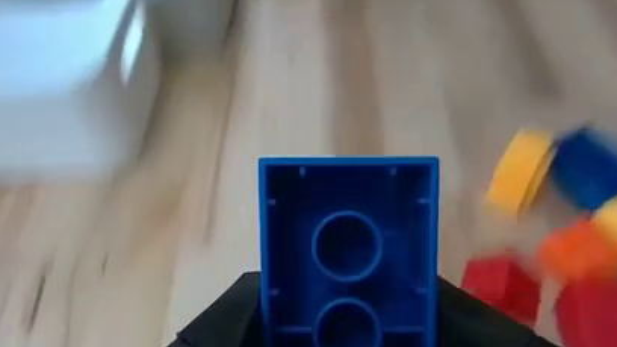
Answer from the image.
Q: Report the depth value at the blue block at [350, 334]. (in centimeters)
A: 8.6 centimeters
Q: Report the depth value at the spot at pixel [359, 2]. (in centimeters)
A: 45.1 centimeters
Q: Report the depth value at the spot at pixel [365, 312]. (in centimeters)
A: 8.5 centimeters
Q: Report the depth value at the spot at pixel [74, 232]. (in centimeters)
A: 30.3 centimeters
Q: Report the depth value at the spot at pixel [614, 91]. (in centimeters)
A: 35.1 centimeters
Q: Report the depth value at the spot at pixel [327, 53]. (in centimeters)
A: 40.5 centimeters
